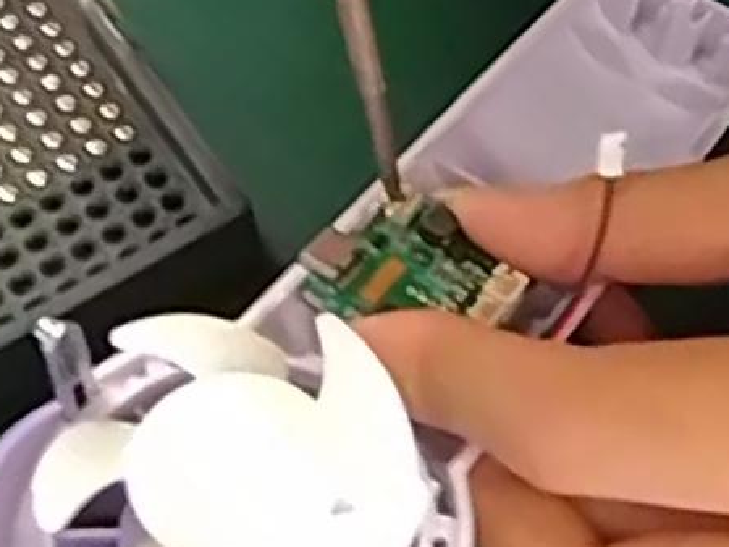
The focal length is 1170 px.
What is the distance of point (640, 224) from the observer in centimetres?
18.0

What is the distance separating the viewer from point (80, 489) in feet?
0.480

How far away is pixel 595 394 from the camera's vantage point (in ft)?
0.463

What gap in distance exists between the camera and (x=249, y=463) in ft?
0.498

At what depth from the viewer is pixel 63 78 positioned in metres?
0.227

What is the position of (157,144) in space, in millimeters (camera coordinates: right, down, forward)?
(-38, -24, 220)

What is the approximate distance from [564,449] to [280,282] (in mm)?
62

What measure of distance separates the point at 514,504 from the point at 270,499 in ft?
0.136

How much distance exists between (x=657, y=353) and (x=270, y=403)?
0.051m

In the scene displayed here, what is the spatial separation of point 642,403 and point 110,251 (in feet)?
0.351

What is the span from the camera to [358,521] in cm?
14.7

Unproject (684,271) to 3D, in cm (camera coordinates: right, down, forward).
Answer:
(5.0, 0.0, 17.7)

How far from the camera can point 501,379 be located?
0.506 ft

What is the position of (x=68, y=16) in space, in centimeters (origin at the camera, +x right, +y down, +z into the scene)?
(-5.8, -5.0, 23.6)

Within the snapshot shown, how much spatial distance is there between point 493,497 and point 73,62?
0.389 ft

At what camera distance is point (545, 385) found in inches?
5.84

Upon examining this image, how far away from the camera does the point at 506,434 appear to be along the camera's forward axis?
151 millimetres

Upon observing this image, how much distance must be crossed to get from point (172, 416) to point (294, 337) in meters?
0.040
